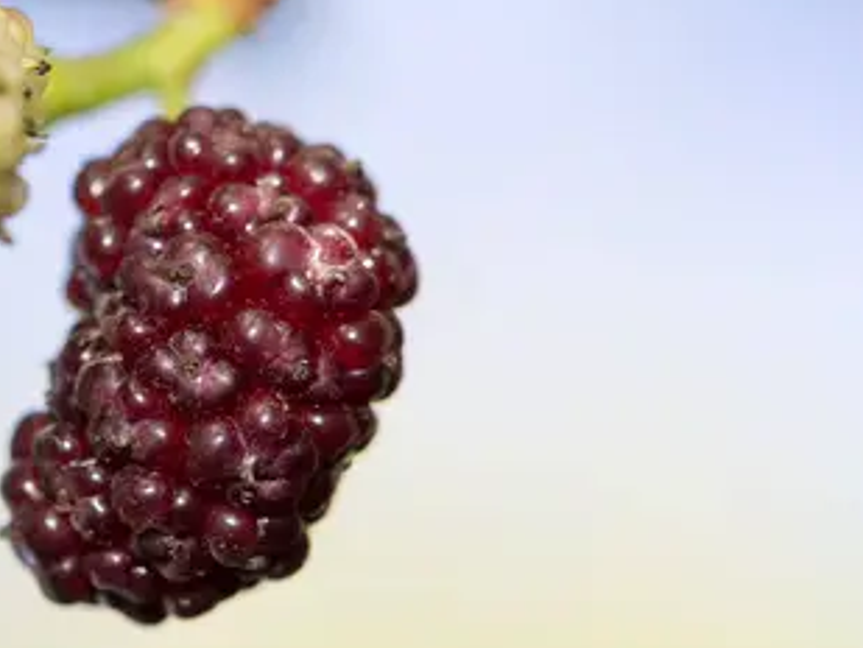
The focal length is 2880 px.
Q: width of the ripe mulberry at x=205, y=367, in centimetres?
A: Approx. 1.5 cm.
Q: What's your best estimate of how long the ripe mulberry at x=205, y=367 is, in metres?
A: Approx. 0.023 m.
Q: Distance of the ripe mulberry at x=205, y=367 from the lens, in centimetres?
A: Approx. 13.3 cm.
